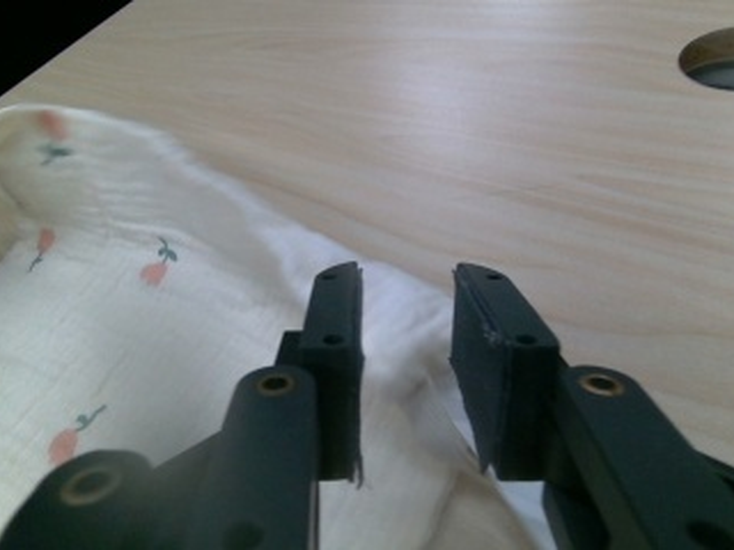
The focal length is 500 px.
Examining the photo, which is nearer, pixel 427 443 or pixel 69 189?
pixel 427 443

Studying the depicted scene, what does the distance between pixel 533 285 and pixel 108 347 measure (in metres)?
0.178

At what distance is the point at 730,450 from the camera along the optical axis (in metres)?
0.132

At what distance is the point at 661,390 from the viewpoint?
0.145m

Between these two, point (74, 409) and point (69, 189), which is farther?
point (69, 189)

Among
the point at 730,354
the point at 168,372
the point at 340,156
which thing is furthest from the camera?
the point at 340,156

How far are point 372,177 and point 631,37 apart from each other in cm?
14.9

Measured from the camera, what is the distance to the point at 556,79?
0.246 meters

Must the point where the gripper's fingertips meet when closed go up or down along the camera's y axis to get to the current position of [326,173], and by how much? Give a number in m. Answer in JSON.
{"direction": "up", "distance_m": 0.058}

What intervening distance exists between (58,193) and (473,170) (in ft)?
0.741

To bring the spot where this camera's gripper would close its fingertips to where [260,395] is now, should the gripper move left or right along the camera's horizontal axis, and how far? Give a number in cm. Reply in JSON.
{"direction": "left", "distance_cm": 2.2}

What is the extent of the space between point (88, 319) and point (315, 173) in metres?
0.129

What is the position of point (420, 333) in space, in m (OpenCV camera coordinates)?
(0.017, 0.018, 0.157)

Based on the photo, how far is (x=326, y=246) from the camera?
204mm

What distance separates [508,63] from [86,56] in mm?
405

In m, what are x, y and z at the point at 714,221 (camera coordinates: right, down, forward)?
(0.122, -0.019, 0.174)

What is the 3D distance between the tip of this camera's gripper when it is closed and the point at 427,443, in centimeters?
6.1

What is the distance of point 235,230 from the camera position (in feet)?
0.738

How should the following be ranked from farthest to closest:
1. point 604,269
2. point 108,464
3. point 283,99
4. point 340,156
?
point 283,99, point 340,156, point 604,269, point 108,464

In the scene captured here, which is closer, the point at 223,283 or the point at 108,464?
the point at 108,464

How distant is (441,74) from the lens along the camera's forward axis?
0.275m

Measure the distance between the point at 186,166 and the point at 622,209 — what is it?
19.5 centimetres

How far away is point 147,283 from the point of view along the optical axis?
23.2cm

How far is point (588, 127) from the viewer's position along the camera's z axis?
219mm

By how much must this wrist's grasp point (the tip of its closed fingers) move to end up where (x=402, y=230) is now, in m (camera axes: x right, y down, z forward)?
(0.007, -0.025, 0.100)

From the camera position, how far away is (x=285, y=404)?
64 mm

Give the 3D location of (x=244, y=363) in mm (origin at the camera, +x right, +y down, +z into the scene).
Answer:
(-47, 34, 190)
